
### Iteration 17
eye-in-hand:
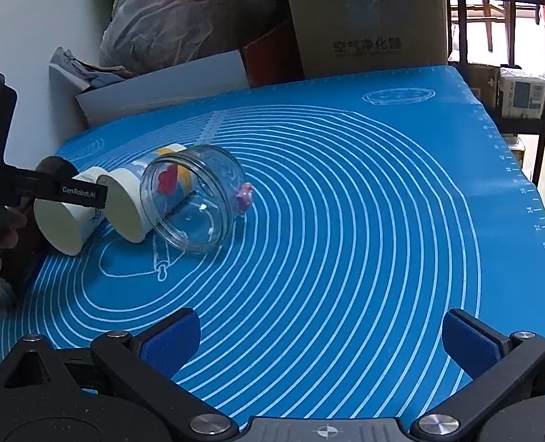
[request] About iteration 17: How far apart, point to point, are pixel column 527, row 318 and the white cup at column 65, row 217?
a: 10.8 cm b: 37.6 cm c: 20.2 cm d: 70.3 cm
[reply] b

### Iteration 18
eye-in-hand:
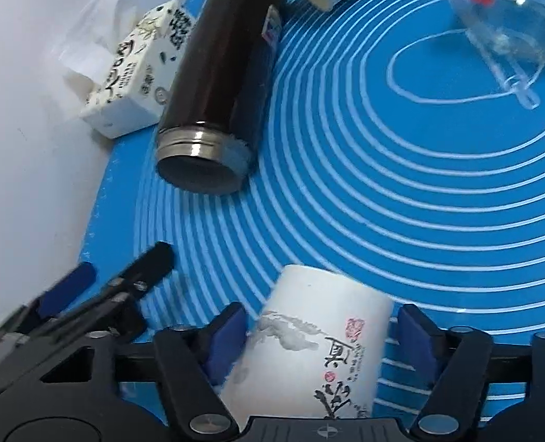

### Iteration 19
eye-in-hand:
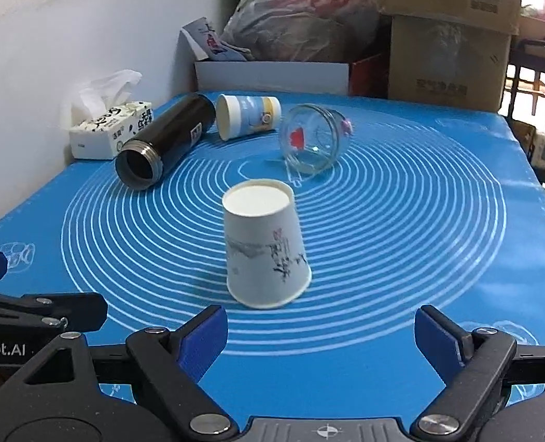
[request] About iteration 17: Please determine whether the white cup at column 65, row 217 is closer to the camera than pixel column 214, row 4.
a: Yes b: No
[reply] a
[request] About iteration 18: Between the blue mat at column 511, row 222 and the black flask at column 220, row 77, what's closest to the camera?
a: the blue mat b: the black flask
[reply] a
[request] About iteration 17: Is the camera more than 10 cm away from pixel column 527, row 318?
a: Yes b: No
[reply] a
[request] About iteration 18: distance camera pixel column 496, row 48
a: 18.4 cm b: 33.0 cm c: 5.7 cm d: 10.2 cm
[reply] a
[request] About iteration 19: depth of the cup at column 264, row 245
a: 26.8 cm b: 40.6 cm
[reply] a
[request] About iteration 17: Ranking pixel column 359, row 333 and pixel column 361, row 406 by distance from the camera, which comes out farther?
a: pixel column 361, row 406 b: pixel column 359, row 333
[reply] b
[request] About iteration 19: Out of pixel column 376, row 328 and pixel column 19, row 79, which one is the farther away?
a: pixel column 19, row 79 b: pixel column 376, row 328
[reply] a
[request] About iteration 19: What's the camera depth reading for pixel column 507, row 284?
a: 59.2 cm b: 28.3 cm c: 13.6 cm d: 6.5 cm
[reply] b
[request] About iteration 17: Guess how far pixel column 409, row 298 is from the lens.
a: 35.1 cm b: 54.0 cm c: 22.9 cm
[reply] c
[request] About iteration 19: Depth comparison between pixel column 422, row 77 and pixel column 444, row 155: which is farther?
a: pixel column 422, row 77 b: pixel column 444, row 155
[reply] a
